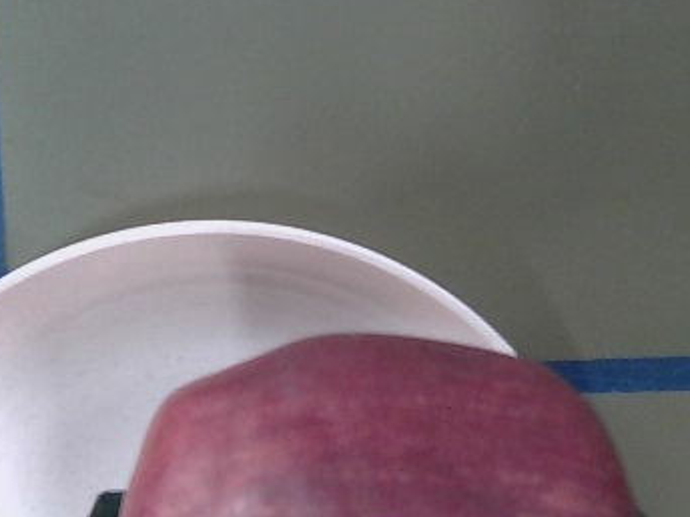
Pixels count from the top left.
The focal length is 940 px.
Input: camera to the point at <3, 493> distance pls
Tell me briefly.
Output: Around 25 centimetres.
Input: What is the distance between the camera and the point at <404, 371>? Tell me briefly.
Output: Estimated at 14 centimetres.
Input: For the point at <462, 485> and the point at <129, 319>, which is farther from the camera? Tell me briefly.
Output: The point at <129, 319> is more distant.
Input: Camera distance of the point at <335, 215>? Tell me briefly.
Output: About 25 centimetres from the camera.
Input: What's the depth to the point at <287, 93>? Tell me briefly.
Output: The depth is 24 centimetres.
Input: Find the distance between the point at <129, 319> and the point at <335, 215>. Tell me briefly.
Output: About 6 centimetres apart.
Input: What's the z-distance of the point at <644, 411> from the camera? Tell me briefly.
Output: 27 centimetres from the camera.
